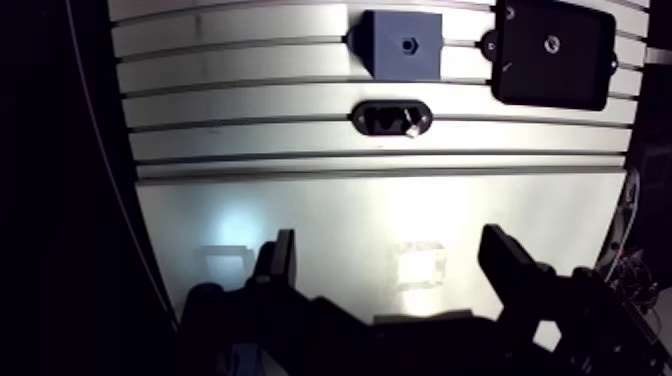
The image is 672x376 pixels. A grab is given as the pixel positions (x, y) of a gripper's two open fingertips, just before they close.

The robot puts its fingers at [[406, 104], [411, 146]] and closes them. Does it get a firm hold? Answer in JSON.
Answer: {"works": true}

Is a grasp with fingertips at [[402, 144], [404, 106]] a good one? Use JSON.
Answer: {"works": true}

